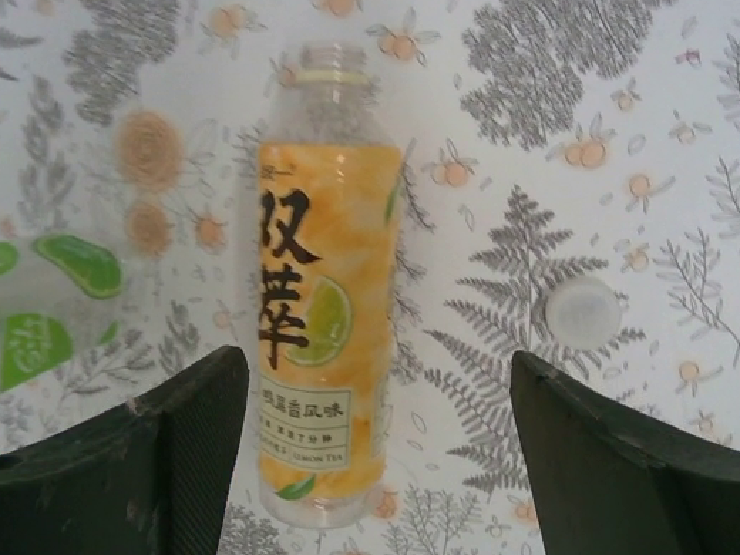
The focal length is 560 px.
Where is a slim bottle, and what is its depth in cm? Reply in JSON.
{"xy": [328, 175], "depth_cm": 21.3}
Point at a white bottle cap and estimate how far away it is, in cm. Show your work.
Location: (584, 309)
Edge pixels: (557, 287), (608, 339)
Size in pixels = √((608 − 557)² + (339 − 287)²) = 73 px
Physical size ≈ 3.4 cm
Depth = focal length × physical size / size in pixels = 560 × 3.4 / 73 = 26.1 cm
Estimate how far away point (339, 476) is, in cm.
24.8
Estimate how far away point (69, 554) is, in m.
0.065
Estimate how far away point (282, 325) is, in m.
0.232
